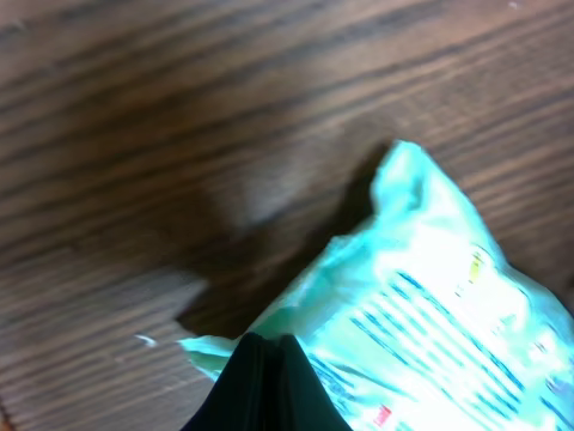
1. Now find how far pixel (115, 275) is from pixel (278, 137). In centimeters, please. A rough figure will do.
5 centimeters.
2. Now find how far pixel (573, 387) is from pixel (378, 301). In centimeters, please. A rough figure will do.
7 centimeters.
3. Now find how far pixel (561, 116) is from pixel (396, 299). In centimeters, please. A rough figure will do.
7 centimeters.
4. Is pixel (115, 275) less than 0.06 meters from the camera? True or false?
False.
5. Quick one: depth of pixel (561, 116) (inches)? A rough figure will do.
4 inches.
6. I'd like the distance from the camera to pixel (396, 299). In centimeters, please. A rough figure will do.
9 centimeters.
